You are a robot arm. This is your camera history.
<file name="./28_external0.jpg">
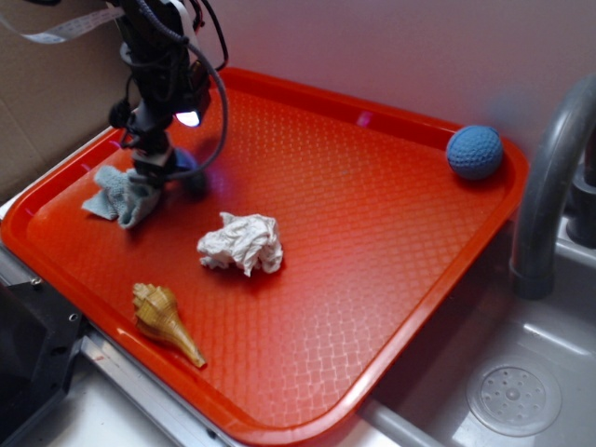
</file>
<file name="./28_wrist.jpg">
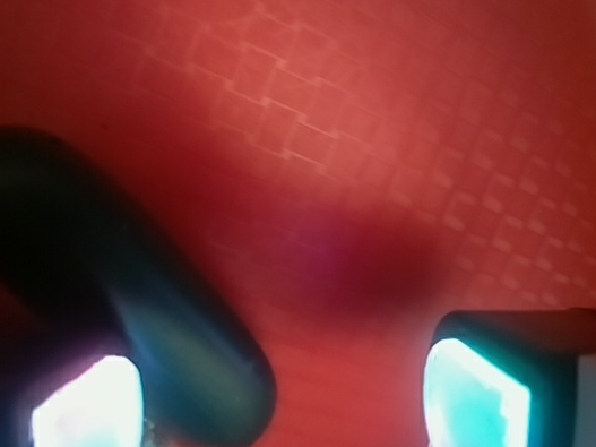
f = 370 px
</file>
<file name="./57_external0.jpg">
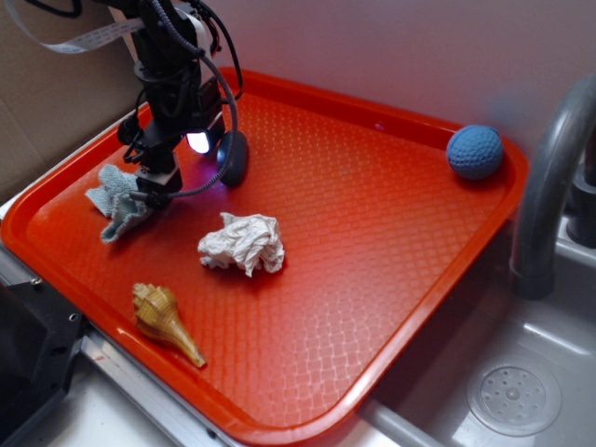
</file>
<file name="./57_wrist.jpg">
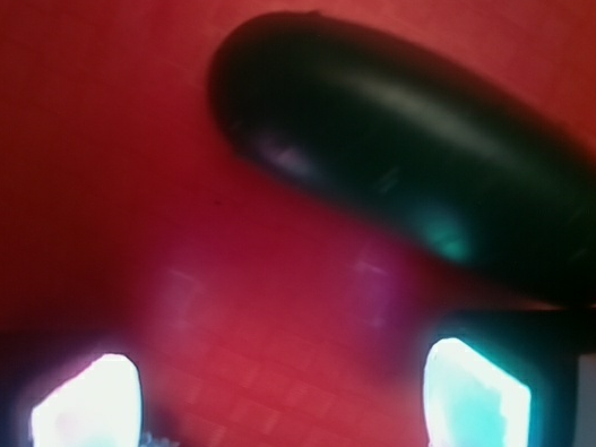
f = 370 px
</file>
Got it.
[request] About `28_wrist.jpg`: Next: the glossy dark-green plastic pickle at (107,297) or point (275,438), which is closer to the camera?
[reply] The glossy dark-green plastic pickle at (107,297)
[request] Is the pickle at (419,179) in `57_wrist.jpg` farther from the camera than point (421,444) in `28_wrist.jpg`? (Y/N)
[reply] N
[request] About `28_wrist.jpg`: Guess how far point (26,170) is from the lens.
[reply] 6.6 cm
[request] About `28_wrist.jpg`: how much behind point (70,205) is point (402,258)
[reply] 2.5 cm
